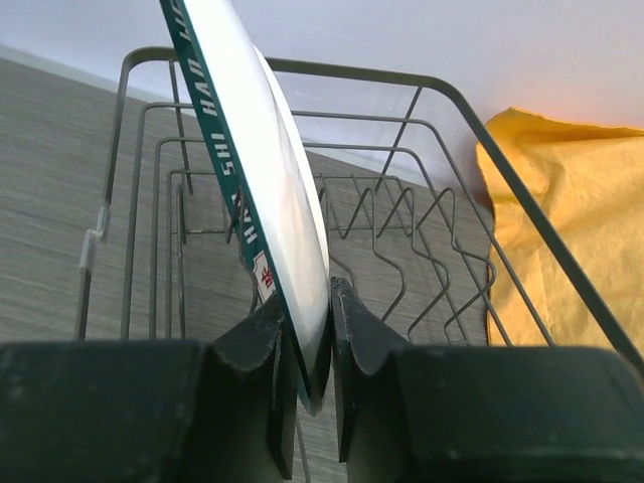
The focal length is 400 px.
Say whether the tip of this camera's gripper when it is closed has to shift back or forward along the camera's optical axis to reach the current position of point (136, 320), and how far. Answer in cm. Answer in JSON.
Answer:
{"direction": "forward", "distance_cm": 11.1}

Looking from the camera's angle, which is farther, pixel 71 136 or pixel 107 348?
pixel 71 136

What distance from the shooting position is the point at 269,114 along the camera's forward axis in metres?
0.102

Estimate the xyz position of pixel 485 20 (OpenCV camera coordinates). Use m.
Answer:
(0.134, -0.183, 0.323)

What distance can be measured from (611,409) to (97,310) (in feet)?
0.940

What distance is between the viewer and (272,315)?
0.103 metres

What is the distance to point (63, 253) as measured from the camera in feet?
0.902

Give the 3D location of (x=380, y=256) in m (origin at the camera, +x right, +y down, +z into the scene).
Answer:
(0.050, 0.013, 0.341)

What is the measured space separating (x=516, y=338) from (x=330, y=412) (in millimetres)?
160

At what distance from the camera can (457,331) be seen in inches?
12.49

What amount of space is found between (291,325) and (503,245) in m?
0.335

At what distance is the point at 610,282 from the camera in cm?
29.7

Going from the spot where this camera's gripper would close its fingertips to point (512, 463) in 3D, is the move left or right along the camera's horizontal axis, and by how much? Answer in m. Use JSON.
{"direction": "right", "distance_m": 0.017}

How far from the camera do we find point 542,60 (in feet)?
1.112

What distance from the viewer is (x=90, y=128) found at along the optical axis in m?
0.350

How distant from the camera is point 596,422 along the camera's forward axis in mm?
30

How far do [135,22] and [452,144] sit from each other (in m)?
0.334

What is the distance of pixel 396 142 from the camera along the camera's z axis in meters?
0.395

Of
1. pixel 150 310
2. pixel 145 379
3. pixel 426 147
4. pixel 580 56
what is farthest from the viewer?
pixel 426 147

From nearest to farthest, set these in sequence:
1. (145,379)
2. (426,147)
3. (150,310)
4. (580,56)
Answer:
(145,379)
(150,310)
(580,56)
(426,147)

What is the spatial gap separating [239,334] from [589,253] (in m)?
0.325

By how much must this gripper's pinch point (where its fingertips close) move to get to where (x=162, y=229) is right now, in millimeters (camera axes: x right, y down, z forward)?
(-123, -27, 157)

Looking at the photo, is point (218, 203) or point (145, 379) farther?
point (218, 203)

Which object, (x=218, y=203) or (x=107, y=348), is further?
(x=218, y=203)

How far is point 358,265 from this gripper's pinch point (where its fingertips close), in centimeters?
18.6

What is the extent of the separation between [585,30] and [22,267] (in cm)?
46.0

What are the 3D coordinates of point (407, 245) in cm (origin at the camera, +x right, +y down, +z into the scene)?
(7.6, 0.4, 35.9)
